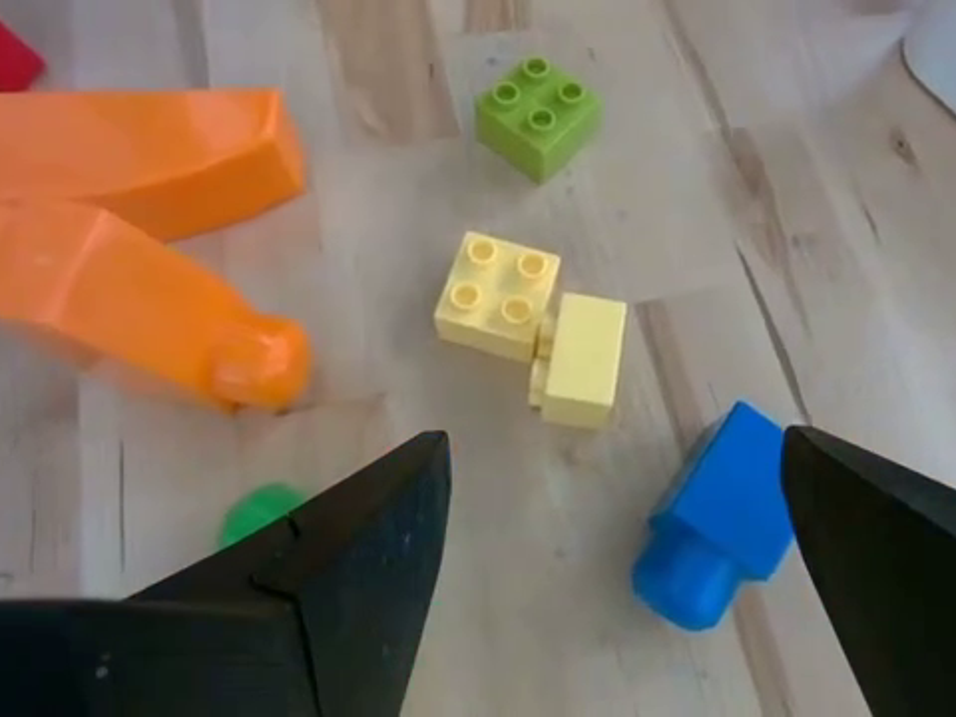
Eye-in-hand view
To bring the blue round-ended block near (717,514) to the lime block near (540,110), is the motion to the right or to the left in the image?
left

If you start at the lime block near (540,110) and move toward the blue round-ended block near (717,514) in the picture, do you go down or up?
down

